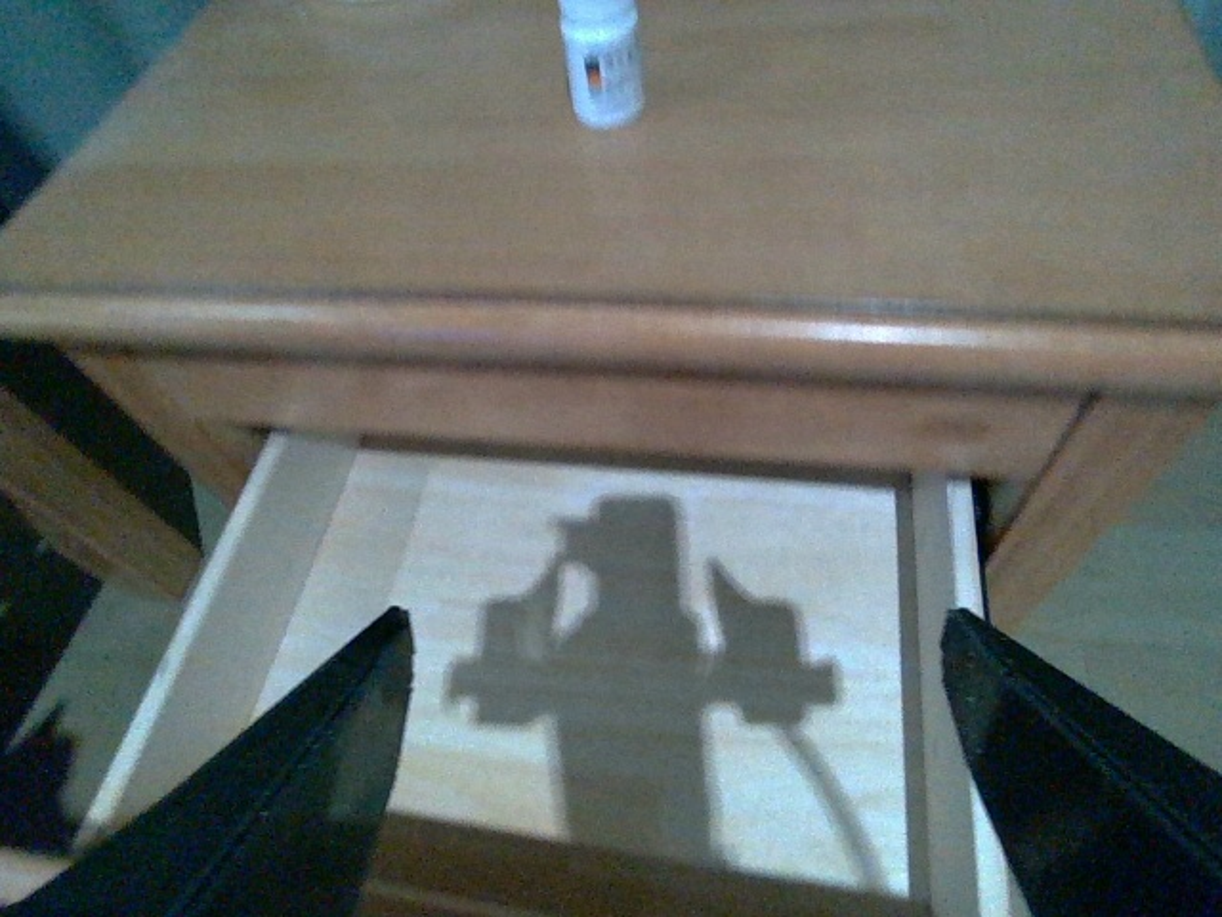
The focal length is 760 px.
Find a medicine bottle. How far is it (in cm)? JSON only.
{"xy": [613, 86], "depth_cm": 29.2}
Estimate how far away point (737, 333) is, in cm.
24.1
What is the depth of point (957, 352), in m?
0.231
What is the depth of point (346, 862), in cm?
8.1
